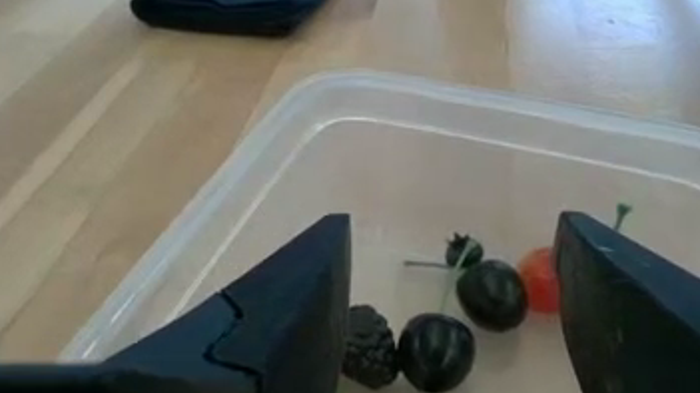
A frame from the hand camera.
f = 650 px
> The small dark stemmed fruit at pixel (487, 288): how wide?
approximately 2 centimeters
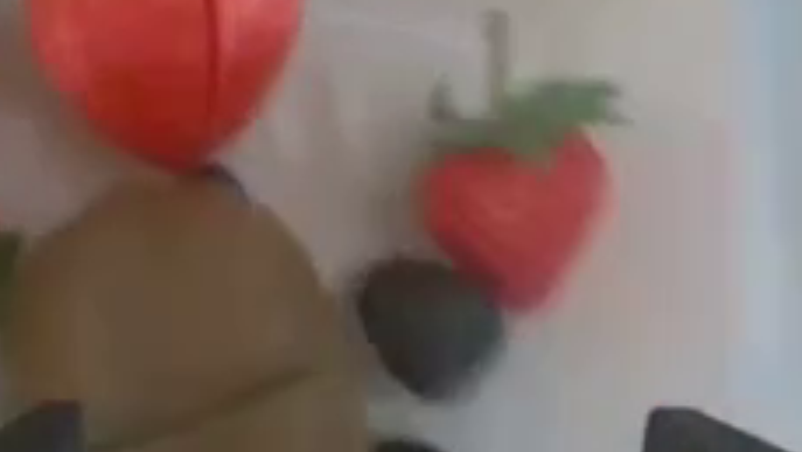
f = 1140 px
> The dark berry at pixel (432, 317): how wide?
approximately 3 centimeters
